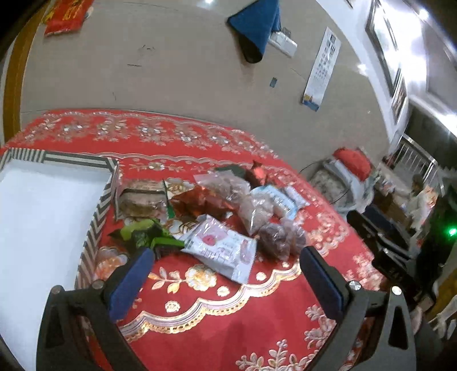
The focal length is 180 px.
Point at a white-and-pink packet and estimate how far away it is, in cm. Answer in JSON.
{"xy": [221, 247], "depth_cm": 17.2}
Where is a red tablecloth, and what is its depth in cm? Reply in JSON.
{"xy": [217, 322], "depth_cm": 12.2}
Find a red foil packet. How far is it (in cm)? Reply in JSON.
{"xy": [200, 201], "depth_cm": 19.8}
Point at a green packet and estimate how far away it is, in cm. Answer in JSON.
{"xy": [143, 233], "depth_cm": 12.9}
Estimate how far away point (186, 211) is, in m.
0.218
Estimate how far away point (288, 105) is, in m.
0.752
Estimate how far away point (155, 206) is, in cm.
17.6
